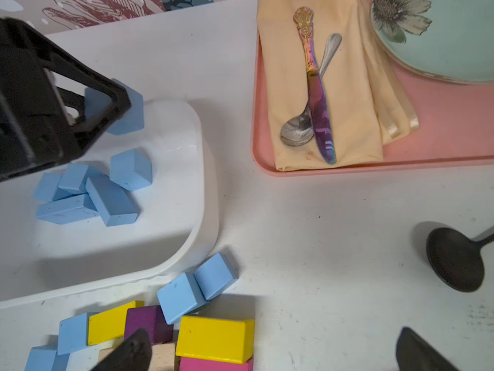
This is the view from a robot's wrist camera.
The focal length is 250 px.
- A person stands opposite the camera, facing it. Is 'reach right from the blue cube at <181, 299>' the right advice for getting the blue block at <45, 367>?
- yes
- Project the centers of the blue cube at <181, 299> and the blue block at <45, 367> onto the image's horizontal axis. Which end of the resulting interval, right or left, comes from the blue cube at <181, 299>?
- right
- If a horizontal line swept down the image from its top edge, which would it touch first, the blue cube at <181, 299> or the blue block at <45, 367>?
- the blue cube
